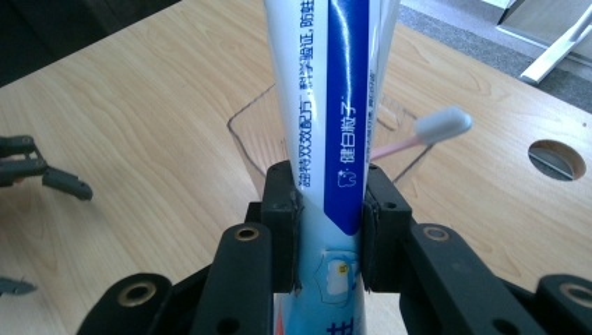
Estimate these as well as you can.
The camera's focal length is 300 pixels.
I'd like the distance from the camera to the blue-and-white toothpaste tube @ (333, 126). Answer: Its depth is about 7.4 cm.
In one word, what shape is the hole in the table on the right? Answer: Round
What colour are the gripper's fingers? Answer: Black
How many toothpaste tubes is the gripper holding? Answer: The gripper is holding one toothpaste tube.
